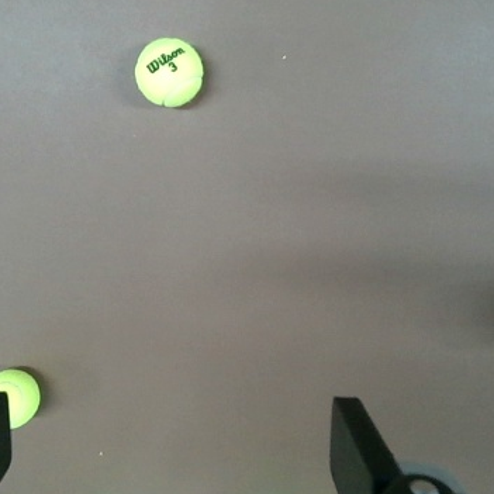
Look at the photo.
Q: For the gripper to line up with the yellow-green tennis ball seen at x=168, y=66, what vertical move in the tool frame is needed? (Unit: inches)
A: Up 7.1 inches.
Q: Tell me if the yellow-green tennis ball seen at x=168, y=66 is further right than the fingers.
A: No.
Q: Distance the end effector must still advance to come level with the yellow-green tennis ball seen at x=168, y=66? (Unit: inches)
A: 15.1 inches.
